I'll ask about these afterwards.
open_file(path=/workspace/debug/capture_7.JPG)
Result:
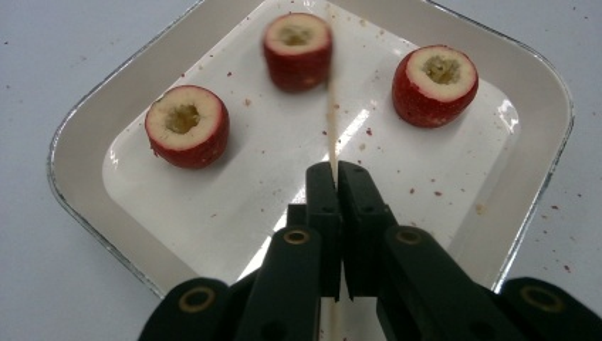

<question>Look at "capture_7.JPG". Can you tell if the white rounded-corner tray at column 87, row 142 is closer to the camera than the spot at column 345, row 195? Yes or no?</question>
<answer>no</answer>
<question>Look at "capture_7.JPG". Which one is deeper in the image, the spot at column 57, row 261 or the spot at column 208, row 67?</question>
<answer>the spot at column 208, row 67</answer>
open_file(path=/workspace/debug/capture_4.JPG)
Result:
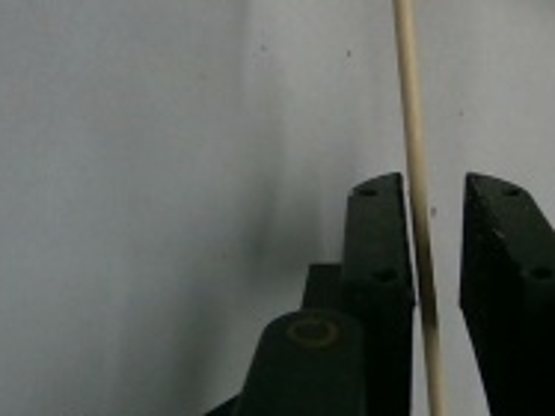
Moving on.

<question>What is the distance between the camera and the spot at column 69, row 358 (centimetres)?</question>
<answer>9.6cm</answer>
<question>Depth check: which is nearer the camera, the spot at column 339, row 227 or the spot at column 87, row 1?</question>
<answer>the spot at column 87, row 1</answer>
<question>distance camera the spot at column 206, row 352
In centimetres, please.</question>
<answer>10.6cm</answer>
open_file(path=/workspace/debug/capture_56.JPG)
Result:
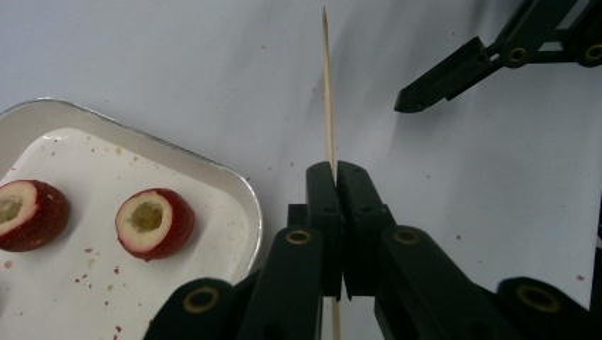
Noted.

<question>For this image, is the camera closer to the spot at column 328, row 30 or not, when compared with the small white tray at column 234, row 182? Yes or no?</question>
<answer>no</answer>
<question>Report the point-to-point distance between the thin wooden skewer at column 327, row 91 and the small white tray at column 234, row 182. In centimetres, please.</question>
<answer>7.1cm</answer>
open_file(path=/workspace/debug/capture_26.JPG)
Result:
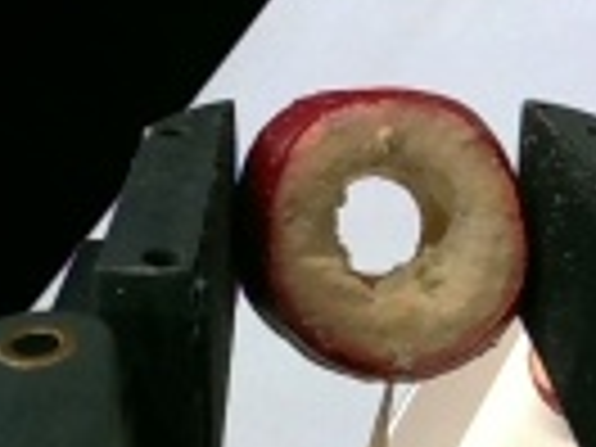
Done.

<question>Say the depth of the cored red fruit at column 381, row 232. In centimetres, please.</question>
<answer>35.5cm</answer>
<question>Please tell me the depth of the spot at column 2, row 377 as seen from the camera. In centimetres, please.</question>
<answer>6.8cm</answer>
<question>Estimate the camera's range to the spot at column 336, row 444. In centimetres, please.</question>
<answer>29.8cm</answer>
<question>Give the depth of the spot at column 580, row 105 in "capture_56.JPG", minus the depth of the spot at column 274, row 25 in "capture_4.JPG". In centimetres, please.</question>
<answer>4.7cm</answer>
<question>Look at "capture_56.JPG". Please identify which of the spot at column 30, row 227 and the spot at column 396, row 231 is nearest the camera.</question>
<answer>the spot at column 396, row 231</answer>
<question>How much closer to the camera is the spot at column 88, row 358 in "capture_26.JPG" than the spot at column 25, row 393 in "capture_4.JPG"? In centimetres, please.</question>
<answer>2.3cm</answer>
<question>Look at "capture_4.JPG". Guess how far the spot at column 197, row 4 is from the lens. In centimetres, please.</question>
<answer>10.5cm</answer>
